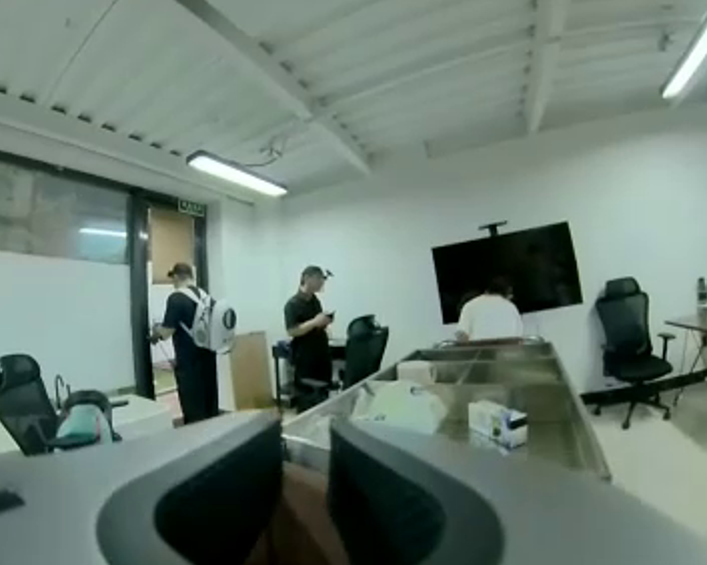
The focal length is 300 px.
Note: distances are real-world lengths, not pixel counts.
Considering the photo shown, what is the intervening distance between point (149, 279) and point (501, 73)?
3861 mm

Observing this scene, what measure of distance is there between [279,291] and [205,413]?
1.83m

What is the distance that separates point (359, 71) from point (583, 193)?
2.42 m

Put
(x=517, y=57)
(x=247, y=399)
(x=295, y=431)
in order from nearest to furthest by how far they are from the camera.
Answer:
(x=295, y=431), (x=517, y=57), (x=247, y=399)

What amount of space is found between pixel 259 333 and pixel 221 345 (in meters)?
1.29

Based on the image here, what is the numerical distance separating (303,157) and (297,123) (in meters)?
0.66

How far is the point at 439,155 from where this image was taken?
3.13 m

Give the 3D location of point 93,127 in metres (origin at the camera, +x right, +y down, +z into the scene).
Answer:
(-2.178, -1.306, 1.791)

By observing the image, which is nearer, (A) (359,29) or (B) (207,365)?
(A) (359,29)

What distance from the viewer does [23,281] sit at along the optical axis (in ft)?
5.42

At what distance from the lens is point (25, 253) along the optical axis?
166.5cm

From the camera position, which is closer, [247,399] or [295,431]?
[295,431]

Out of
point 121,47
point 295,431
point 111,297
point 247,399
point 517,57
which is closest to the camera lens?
point 295,431

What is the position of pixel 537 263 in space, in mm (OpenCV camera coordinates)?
(1578, -140, 2449)

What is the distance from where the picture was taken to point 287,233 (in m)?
3.81

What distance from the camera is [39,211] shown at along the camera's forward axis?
1.76 m

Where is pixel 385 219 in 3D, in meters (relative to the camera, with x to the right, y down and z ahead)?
(0.367, -0.703, 3.361)

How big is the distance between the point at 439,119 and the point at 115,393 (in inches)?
165.78

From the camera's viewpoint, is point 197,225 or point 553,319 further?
point 197,225

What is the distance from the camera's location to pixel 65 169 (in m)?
1.93

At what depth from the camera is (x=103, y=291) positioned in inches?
91.87

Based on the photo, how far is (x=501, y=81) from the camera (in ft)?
7.16

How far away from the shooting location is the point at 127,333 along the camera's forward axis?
2.53 m
